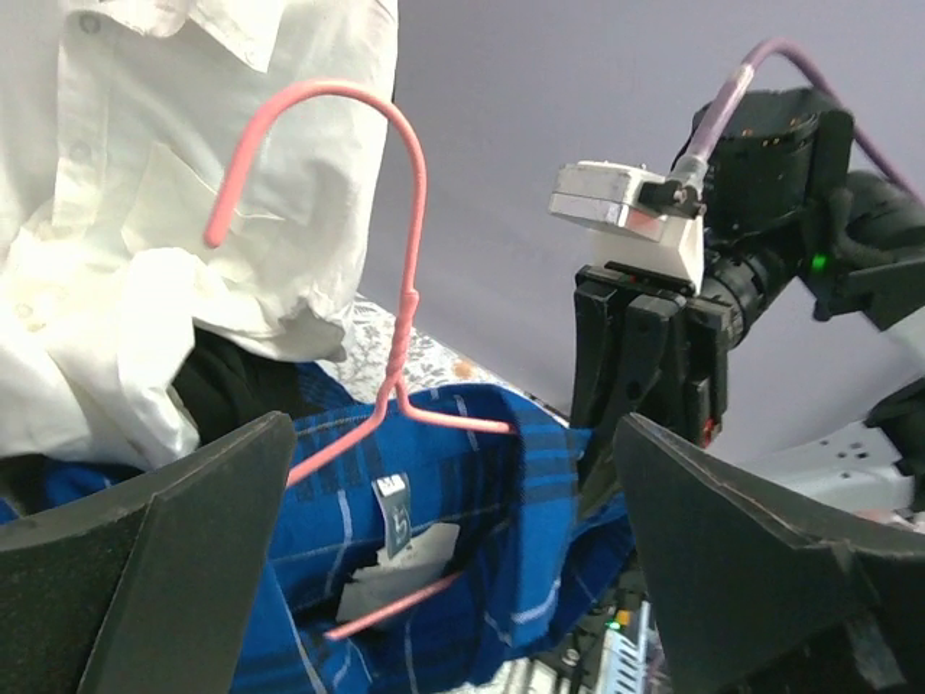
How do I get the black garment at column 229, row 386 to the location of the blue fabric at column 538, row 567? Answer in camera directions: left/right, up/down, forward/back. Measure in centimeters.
21.3 centimetres right; 6.5 centimetres down; 19.5 centimetres back
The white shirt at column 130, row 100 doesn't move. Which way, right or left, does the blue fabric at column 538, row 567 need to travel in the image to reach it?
left
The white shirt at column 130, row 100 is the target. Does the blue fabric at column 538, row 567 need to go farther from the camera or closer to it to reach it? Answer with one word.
farther
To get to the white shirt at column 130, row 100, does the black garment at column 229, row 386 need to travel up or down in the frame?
up
